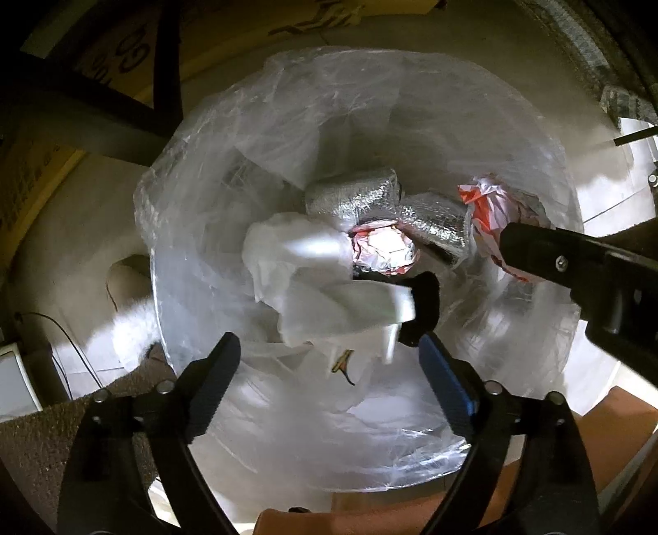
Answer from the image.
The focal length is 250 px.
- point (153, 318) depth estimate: 197 mm
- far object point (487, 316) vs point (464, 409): point (487, 316)
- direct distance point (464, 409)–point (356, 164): 185 mm
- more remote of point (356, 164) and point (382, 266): point (382, 266)
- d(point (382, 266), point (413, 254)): 32 mm
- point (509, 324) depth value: 174 mm
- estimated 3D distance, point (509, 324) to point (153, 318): 325 mm
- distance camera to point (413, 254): 224 mm
